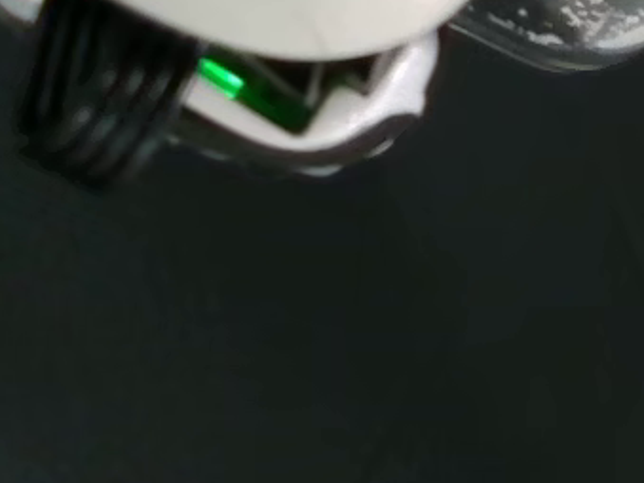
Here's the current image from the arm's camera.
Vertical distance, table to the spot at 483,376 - 0.0 inches
